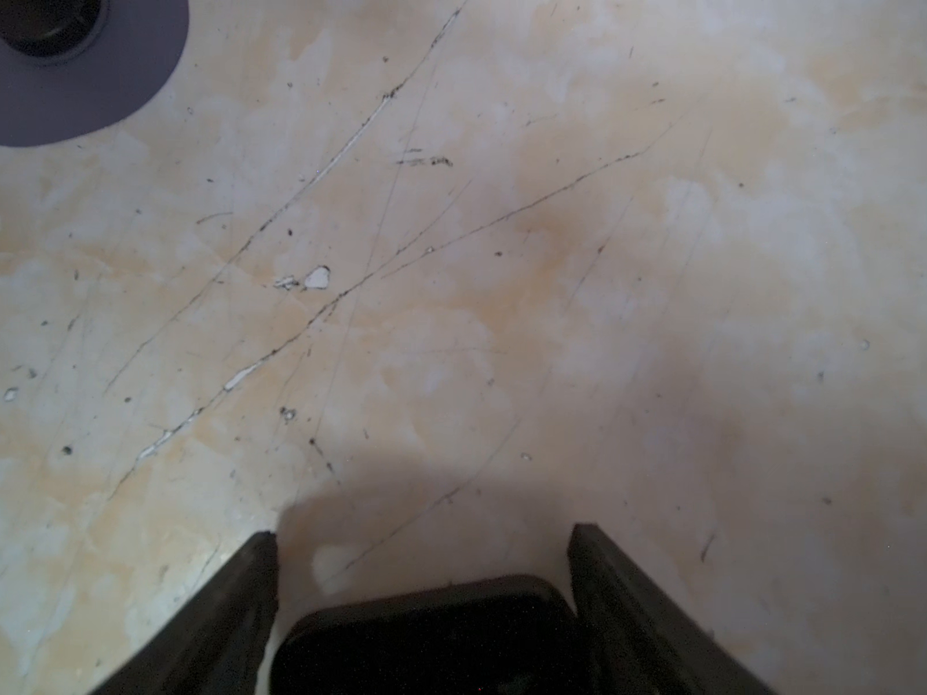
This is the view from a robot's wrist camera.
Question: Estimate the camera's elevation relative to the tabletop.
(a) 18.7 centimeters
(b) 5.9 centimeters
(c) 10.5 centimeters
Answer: c

